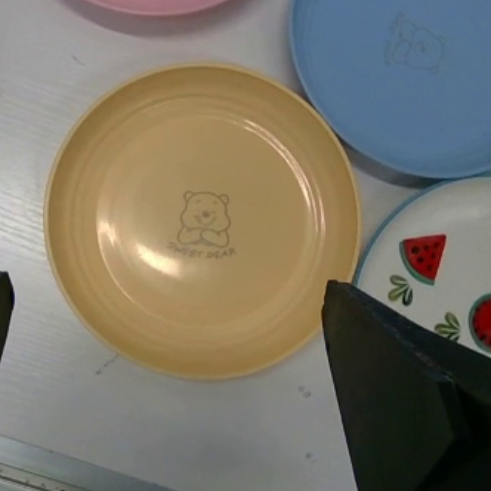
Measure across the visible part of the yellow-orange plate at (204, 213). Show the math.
Physical size ~ 19.6 cm
Edges: (118, 352), (284, 88)
Size in pixels = sqrt((284 - 118)**2 + (352 - 88)**2) = 312 px
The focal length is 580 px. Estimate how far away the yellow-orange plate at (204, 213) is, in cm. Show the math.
Distance from the camera = focal length * physical size / size in pixels = 580 * 19.6 / 312 = 36.4 cm
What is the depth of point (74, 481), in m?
0.360
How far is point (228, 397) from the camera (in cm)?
37.1
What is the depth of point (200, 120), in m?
0.388
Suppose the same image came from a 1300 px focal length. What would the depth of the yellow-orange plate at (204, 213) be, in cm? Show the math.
Distance from the camera = focal length * physical size / size in pixels = 1300 * 19.6 / 312 = 81.7 cm
